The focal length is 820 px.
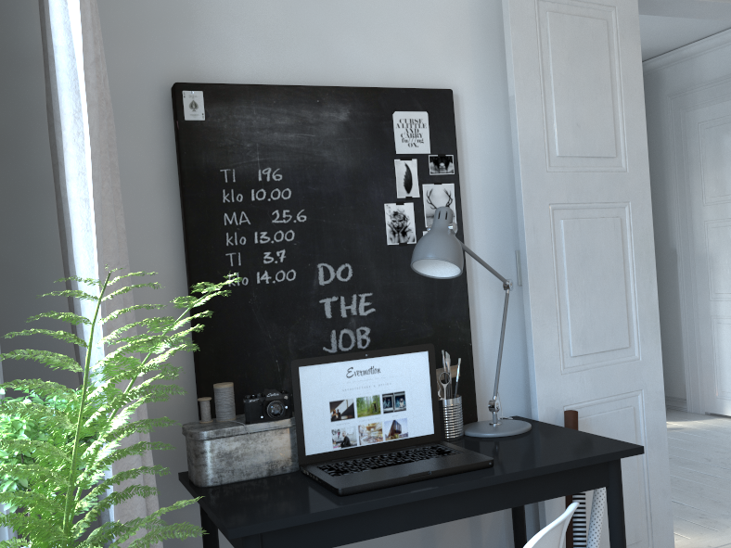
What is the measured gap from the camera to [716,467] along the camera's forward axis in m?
4.71

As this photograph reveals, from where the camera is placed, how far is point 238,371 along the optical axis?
8.36 feet

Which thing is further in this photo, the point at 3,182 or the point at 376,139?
the point at 376,139

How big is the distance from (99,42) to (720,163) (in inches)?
205

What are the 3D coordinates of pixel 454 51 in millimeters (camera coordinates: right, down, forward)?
(315, -790, 2930)

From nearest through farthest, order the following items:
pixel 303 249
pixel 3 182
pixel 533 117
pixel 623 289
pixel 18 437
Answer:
1. pixel 18 437
2. pixel 3 182
3. pixel 303 249
4. pixel 533 117
5. pixel 623 289

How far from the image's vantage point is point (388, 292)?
2.74 meters

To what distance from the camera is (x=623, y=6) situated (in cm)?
311

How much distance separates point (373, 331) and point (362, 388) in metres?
0.40

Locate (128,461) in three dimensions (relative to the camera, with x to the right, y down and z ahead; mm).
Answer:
(-485, 385, 1701)

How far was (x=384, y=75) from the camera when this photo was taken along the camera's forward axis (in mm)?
2825

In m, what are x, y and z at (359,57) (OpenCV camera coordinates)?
(-0.02, -0.73, 2.79)

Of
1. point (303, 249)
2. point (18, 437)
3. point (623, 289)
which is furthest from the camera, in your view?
point (623, 289)

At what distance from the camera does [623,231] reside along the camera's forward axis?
10.1ft

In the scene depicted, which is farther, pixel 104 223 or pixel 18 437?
pixel 104 223

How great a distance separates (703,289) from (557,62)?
385cm

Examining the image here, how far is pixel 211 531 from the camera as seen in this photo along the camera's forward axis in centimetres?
235

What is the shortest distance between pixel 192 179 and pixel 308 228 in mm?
390

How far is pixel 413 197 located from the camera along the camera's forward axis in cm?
279

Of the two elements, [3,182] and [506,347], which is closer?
[3,182]

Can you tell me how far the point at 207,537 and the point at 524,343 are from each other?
52.2 inches

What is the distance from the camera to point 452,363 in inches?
111

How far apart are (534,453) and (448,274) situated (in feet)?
1.85
